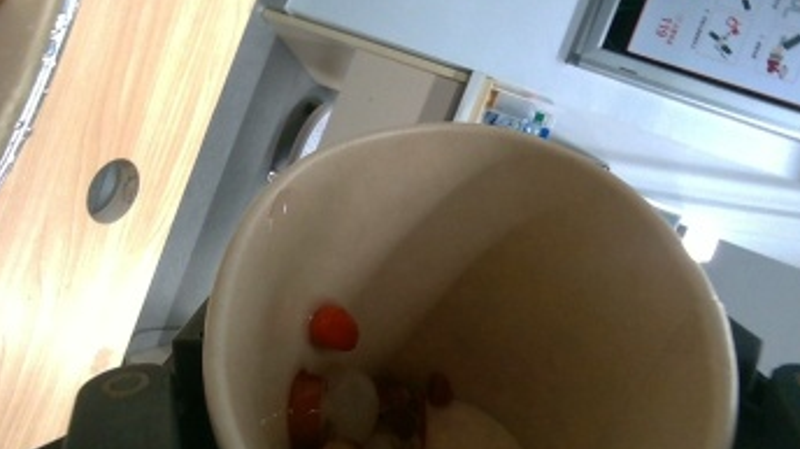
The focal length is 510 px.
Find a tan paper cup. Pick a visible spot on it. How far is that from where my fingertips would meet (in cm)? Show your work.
Where the fingertips would meet: pixel (436, 280), depth ≈ 11.2 cm
Tan paper cup: pixel (519, 282), depth ≈ 11.7 cm
Forward = object depth - fingertip depth = 11.7 - 11.2 = 0.5 cm
Right of the fingertips ≈ 2.0 cm
Down from the fingertips ≈ 0.1 cm
Straight-line distance = √(forward² + right² + down²) = √(0.5² + 2.0² + 0.1²) = 2.1 cm
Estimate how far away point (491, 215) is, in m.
0.110
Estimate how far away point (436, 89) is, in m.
1.462
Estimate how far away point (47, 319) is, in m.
0.349
